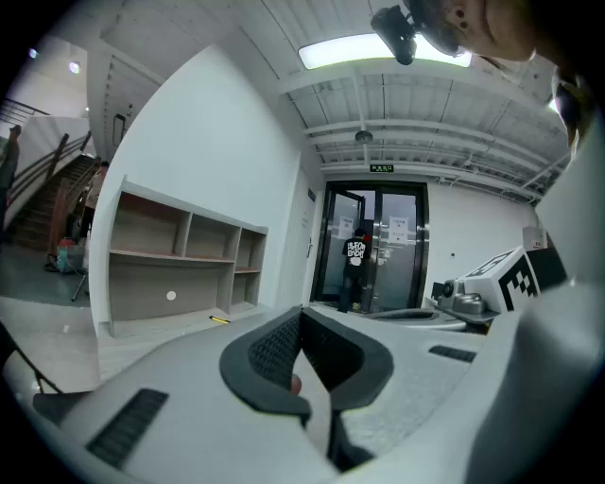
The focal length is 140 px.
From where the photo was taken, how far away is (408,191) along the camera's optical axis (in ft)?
7.127

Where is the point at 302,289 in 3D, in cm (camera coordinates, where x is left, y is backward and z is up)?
(-3.6, -224.0, -81.4)

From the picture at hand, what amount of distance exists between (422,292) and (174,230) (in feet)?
9.886

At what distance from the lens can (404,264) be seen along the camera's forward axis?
206.6cm

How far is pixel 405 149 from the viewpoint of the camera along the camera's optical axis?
1.612 metres

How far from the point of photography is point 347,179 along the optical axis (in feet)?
8.350

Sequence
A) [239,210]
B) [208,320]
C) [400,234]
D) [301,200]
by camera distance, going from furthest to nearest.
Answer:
[400,234], [301,200], [239,210], [208,320]

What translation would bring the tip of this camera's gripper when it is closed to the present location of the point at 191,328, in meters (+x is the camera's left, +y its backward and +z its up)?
(0.533, -0.409, -0.374)

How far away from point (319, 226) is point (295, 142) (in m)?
1.493

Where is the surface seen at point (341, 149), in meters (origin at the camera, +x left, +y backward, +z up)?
(-0.654, -2.006, 1.439)

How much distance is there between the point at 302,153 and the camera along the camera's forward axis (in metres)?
1.677

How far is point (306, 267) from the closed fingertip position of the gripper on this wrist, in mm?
2255

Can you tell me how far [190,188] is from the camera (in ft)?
2.007

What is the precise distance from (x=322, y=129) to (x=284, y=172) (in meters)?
0.885

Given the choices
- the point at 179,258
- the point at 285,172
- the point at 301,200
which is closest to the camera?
the point at 179,258

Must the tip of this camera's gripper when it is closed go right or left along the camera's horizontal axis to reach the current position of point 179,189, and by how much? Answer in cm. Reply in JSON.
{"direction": "left", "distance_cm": 61.0}

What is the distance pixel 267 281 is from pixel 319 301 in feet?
5.202

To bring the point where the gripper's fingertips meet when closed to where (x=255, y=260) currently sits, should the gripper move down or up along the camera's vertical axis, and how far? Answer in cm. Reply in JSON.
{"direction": "down", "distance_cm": 10.4}

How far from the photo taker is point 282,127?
122.2 cm

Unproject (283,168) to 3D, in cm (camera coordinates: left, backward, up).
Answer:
(17.7, -134.1, 71.7)

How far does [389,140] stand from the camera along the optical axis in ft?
5.329

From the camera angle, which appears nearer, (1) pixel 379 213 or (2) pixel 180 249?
(2) pixel 180 249

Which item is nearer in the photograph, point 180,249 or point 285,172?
point 180,249

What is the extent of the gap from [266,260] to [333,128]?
1767 millimetres

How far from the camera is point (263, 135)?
1019 mm

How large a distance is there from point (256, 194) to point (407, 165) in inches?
92.62

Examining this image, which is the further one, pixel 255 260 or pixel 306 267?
pixel 306 267
